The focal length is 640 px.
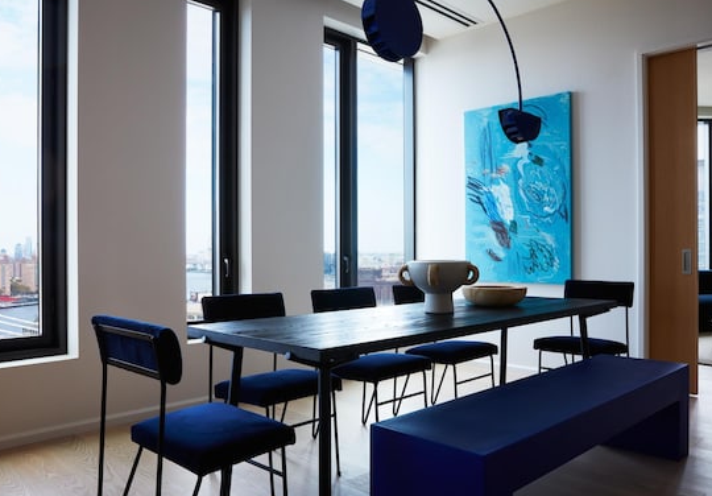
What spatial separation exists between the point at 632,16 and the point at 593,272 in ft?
6.34

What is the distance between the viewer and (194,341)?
4.22 metres

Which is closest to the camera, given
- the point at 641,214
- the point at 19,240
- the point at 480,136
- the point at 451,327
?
the point at 451,327

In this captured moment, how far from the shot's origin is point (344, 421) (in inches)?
153

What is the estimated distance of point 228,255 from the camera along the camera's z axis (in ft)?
15.0

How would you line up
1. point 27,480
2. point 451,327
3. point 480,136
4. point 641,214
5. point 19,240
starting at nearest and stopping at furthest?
point 451,327 < point 27,480 < point 19,240 < point 641,214 < point 480,136

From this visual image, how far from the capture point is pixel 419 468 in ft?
6.79

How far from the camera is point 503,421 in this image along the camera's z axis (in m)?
2.26

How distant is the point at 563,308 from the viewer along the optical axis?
10.3 feet

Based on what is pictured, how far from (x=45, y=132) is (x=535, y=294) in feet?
12.5

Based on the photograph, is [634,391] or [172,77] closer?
[634,391]

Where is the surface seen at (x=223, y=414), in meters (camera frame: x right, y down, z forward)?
(-0.47, 0.60, 2.29)

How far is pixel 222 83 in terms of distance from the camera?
454 cm

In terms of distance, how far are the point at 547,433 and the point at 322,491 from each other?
79 centimetres

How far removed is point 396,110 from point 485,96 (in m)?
0.90

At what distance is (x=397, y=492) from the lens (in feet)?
6.98

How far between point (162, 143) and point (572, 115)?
10.3ft

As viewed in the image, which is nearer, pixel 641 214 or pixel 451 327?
pixel 451 327

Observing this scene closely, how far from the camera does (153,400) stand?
4.01 m

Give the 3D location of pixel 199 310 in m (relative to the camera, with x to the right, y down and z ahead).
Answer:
(-1.08, 0.43, 4.43)

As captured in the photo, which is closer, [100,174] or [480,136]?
[100,174]

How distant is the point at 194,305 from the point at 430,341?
2.48 m

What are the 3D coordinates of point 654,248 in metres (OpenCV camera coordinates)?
(2.18, 0.00, 4.63)
